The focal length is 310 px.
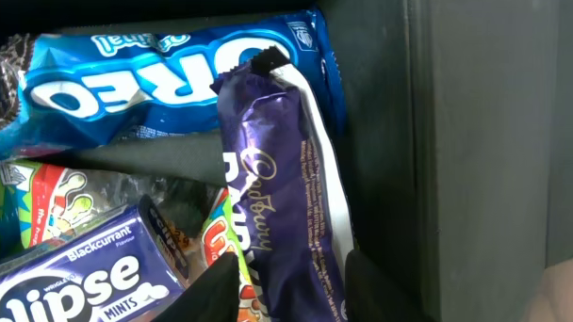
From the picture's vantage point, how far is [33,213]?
12.0 cm

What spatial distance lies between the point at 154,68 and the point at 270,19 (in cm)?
4.8

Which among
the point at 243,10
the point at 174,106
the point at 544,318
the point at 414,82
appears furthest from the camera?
the point at 544,318

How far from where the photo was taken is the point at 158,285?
0.111 meters

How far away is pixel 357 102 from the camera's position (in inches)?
4.61

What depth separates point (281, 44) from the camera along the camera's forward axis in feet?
0.372

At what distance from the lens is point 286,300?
0.088 metres

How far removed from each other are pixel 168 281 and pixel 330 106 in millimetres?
92

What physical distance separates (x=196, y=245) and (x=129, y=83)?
0.233 feet

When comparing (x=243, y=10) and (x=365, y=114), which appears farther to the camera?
(x=243, y=10)

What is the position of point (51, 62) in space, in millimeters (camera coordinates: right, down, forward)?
(-71, -30, 91)

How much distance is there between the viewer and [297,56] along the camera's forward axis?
0.116 m

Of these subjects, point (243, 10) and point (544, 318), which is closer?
point (243, 10)

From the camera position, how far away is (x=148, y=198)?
0.126 meters

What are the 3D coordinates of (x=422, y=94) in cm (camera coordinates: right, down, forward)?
(4.0, -2.0, 9.0)

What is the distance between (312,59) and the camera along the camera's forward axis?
0.393ft

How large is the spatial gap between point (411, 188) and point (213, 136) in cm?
9.4

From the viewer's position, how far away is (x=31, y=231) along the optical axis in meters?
0.120

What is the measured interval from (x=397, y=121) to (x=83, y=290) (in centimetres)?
12.0

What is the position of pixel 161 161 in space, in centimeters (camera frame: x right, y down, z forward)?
(-6.0, 0.0, 14.6)

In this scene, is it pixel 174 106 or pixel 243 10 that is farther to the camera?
pixel 243 10

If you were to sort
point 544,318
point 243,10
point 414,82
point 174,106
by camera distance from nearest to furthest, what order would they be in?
point 414,82 < point 174,106 < point 243,10 < point 544,318

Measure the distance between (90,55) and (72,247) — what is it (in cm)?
6.4
